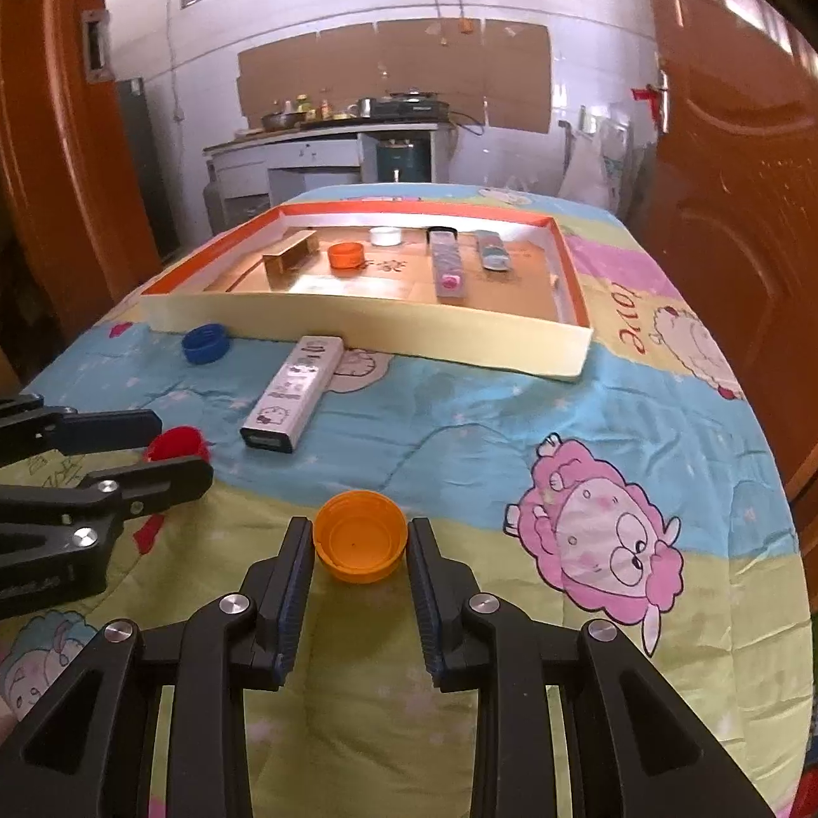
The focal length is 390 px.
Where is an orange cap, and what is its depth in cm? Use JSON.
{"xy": [361, 529], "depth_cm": 12.1}
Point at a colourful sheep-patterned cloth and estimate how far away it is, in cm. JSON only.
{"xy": [625, 495], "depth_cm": 13.5}
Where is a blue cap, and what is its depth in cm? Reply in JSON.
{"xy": [206, 343], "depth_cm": 24.0}
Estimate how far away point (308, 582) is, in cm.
9.9
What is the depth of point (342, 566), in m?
0.115
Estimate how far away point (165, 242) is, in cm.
239.4
